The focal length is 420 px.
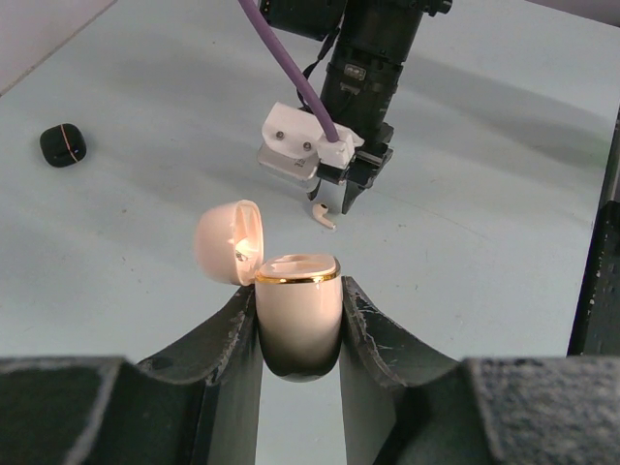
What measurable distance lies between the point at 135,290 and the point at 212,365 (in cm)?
36.2

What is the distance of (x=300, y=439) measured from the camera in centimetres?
34.1

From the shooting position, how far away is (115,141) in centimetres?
49.1

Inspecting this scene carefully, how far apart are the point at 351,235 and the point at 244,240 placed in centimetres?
33.1

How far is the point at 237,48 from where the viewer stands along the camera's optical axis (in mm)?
572

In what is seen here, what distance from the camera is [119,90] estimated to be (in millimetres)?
532

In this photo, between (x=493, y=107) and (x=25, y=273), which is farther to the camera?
(x=493, y=107)

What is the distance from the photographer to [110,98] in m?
0.53

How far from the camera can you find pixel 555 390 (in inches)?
1.26

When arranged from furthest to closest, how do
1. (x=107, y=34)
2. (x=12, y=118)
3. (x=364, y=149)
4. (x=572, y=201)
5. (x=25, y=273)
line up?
(x=107, y=34) > (x=12, y=118) > (x=572, y=201) > (x=25, y=273) > (x=364, y=149)

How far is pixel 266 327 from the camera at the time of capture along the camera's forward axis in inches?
4.10

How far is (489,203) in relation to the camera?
45.5 cm

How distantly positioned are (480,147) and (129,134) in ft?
1.37

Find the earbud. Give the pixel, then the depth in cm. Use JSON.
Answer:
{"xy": [320, 217], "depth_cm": 44.0}

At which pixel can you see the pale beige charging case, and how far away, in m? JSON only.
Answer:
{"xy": [299, 310], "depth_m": 0.100}

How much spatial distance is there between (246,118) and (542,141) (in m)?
0.36

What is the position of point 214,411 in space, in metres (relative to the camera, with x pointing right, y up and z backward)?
(-0.014, -0.026, -0.061)

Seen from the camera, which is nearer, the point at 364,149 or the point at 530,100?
the point at 364,149

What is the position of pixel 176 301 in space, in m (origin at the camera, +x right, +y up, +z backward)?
(-0.127, -0.066, -0.396)
